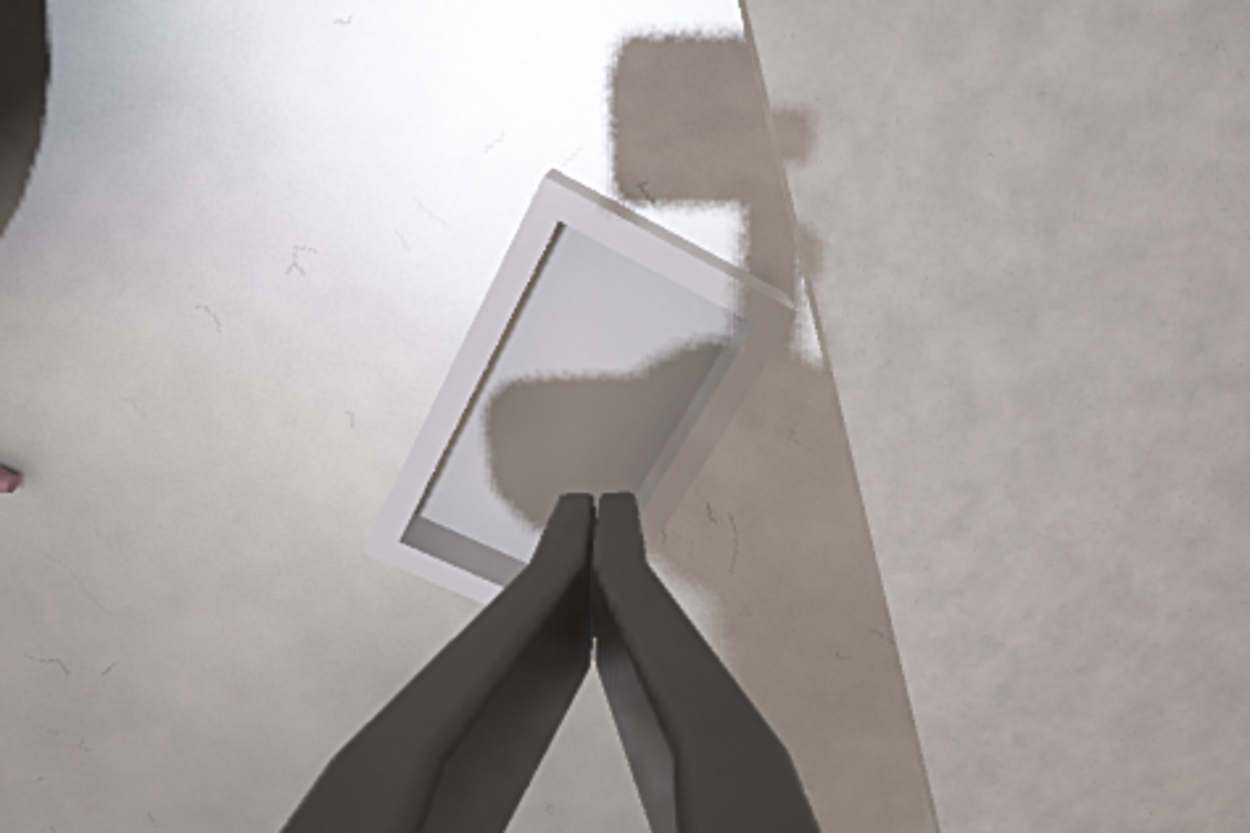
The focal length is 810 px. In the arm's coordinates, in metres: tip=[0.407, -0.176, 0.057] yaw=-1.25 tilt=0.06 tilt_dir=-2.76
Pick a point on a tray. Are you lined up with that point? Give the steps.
Tray: pixel (576, 388)
Spot straight below the gripper: (615, 381)
Gap right in the picture: about -0.010 m
Gap up in the picture: about -0.002 m
Picture right, in the arm's axes = (cos(yaw), sin(yaw)) = (cos(-1.25), sin(-1.25)) = (0.315, -0.949)
Picture up, in the arm's axes = (-sin(yaw), cos(yaw)) = (0.949, 0.315)
Move = gap right * picture right + gap up * picture up = -0.010 * (0.315, -0.949) + (-0.002) * (0.949, 0.315) = (-0.005, 0.009) m
Goal = tip + move = (0.407, -0.176) + (-0.005, 0.009) = (0.402, -0.167) m
Length of the move = sqrt((-0.005)^2 + 0.009^2) = 0.010 m
Lined up (within 0.02 m)? 0.010 < 0.02, so yes
